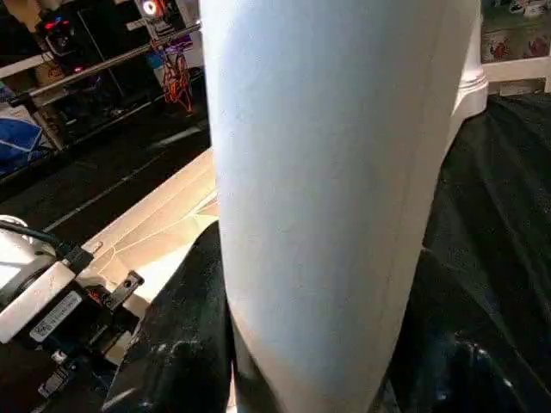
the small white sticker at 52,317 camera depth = 23.4cm
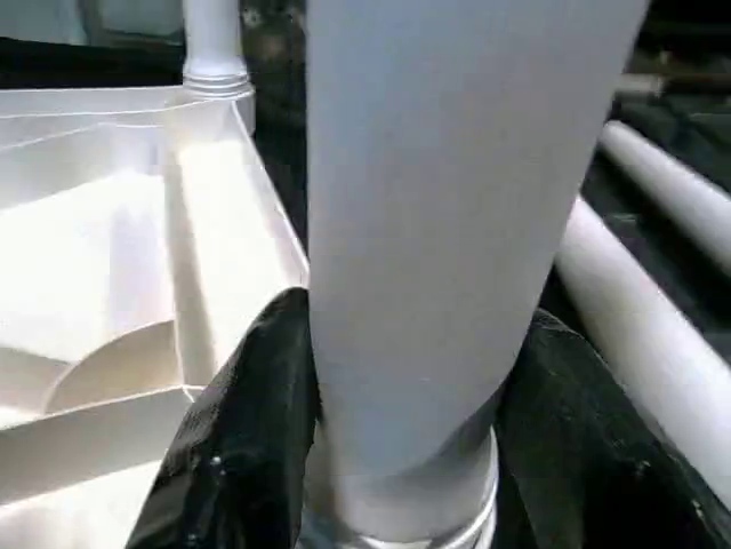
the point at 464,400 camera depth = 7.2cm
